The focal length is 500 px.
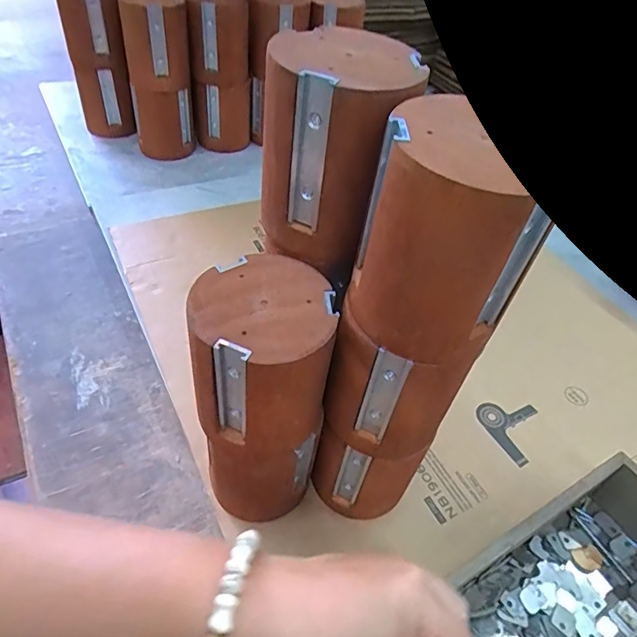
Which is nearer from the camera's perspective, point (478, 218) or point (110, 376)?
point (478, 218)

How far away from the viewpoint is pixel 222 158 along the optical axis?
76.0 centimetres

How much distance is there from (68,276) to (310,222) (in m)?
0.393

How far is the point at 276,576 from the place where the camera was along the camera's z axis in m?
0.206

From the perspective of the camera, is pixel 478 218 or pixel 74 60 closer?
pixel 478 218

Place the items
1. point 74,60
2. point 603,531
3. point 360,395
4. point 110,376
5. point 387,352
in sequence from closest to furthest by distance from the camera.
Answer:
point 387,352, point 360,395, point 603,531, point 110,376, point 74,60

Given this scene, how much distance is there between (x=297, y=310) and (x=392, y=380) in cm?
6.4

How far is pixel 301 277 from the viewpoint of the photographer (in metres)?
0.277

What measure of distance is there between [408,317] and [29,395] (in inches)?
14.60

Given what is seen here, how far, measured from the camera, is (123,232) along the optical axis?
58.8 centimetres

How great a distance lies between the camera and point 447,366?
250 millimetres

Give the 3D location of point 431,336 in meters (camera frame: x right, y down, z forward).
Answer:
(0.053, 0.009, 0.234)

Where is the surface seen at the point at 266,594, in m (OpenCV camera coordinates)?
(-0.021, 0.110, 0.199)

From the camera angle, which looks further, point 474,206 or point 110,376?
point 110,376

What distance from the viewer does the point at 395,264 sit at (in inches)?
8.62

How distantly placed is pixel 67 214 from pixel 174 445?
38.3 cm

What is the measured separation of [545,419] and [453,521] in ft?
0.486

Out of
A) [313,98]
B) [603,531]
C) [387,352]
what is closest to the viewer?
[313,98]

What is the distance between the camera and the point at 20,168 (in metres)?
0.710

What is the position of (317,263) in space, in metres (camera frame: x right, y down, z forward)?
(-0.001, -0.031, 0.285)

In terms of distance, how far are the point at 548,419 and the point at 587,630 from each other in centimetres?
18.2

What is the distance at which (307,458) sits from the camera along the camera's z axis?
1.148 ft

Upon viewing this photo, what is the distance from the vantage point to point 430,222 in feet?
0.642
